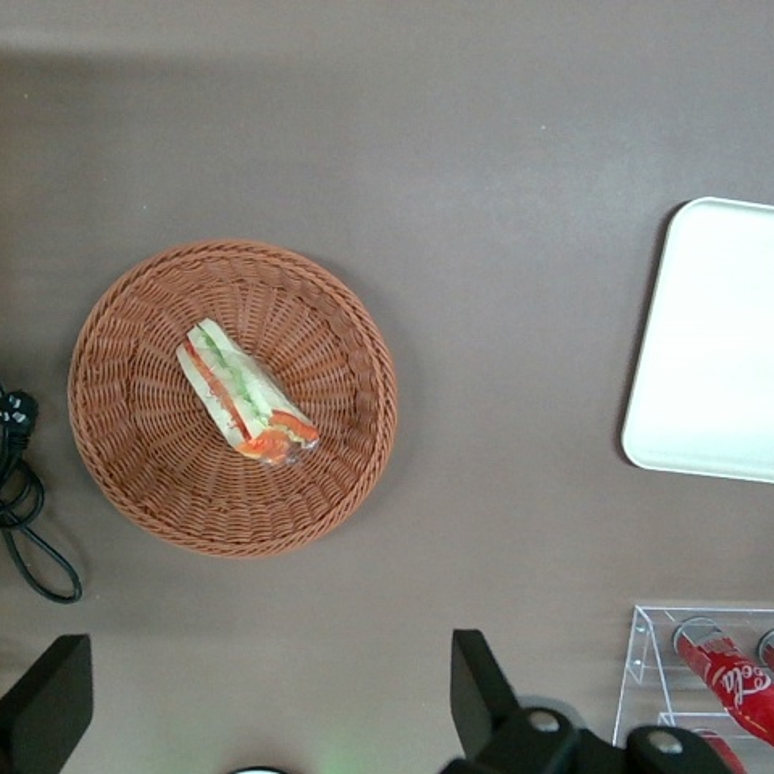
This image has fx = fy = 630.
- If a lid made to fit the sandwich were put over the basket @ (131, 470), would it be too small?
= yes
- Would it be wrong to call the sandwich the larger one compared with the basket @ (131, 470)?
= yes
- If a pan meant to centre the sandwich went the wrong way, which edge of the view would the sandwich drift toward, left or right?
= left
